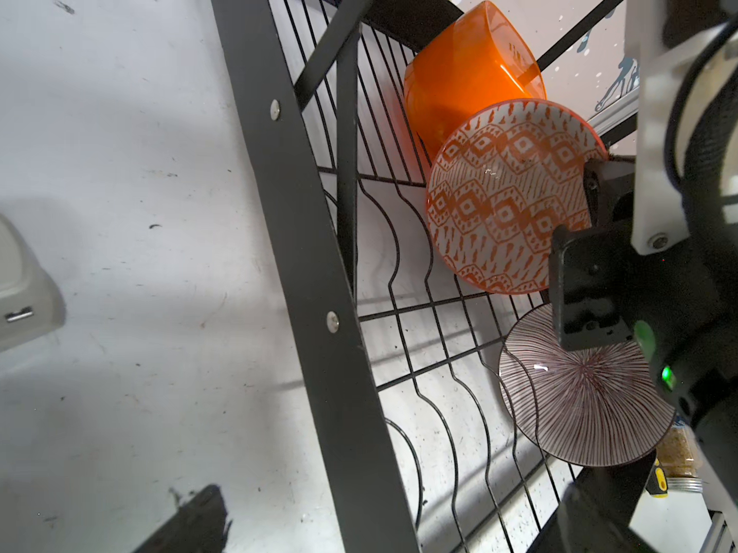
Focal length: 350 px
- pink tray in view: No
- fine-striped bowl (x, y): (583, 406)
